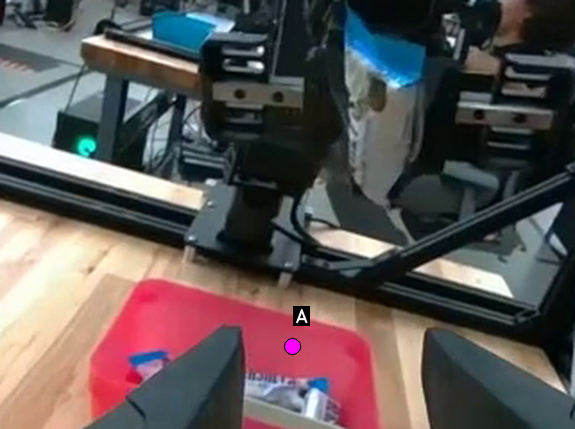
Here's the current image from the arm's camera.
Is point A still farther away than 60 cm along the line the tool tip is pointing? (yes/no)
No
